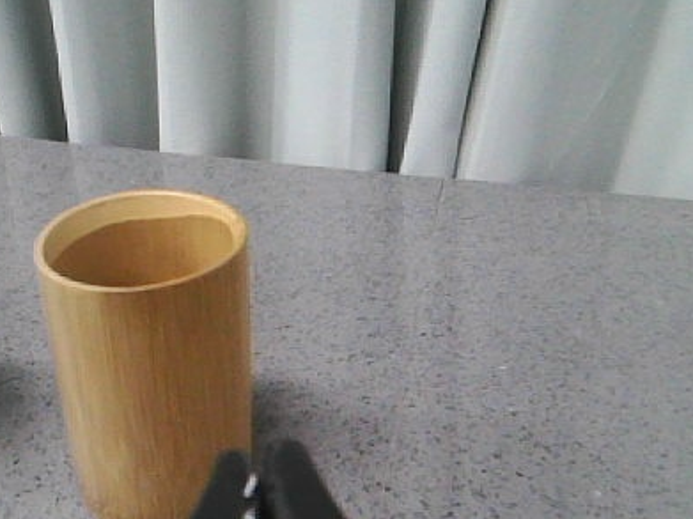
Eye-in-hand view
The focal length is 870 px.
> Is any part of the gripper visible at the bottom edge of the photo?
Yes, dark, blurry gripper parts are visible at the bottom edge.
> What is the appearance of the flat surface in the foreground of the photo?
It is a grey, speckled surface resembling stone.
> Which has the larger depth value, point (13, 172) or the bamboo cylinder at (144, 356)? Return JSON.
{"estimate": "point (13, 172)"}
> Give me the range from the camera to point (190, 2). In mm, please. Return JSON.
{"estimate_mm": 657}
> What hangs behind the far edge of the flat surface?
Pale grey curtains
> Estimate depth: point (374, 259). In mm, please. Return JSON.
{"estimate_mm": 574}
